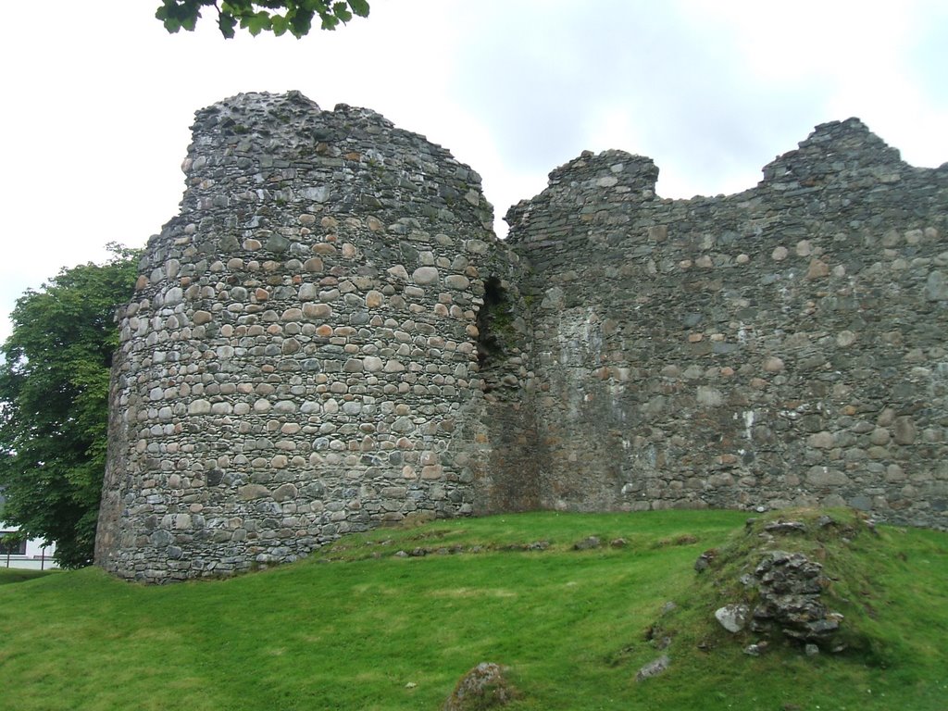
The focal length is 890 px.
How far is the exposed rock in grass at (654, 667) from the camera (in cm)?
742.2
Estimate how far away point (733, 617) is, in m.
7.566
